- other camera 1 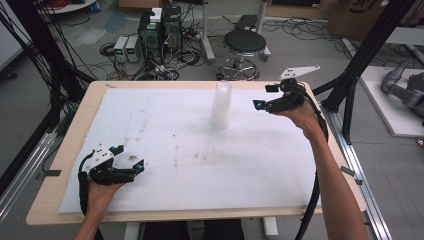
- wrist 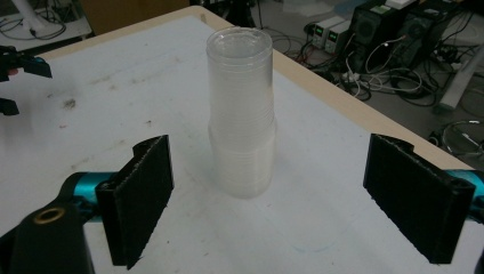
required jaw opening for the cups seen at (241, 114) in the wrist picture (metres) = 0.055
